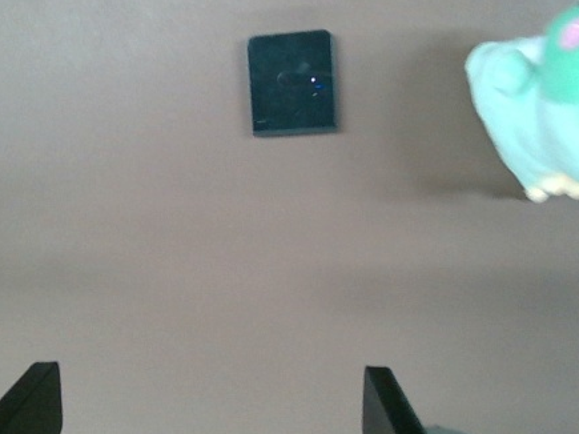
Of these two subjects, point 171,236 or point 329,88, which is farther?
point 171,236

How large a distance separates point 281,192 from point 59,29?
246 millimetres

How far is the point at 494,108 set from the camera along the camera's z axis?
0.380 meters

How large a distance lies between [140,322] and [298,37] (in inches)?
11.99

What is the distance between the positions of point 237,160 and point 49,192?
0.183 metres

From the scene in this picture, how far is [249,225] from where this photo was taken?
1.541ft

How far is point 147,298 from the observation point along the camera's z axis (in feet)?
1.614

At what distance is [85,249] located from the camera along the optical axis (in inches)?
19.02

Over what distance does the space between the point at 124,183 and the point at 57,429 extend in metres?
0.341

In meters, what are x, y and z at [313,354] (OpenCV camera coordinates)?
(0.022, 0.130, 0.496)

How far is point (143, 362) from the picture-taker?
0.509m

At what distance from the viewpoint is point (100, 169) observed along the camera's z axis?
0.464 meters

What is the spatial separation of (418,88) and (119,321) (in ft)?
1.155

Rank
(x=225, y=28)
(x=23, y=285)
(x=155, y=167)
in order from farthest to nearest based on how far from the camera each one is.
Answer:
(x=23, y=285) > (x=155, y=167) > (x=225, y=28)

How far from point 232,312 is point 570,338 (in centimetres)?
30.3

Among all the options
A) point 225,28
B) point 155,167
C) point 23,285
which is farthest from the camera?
point 23,285

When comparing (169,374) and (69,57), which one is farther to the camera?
(169,374)

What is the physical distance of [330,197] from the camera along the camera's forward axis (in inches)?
18.11

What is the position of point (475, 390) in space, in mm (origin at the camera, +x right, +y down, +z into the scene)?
(170, 159, 494)

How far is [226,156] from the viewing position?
456 millimetres

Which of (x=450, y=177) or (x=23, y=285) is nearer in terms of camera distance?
(x=450, y=177)

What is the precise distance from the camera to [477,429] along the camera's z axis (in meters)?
0.503

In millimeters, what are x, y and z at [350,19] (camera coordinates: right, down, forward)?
(50, -164, 423)
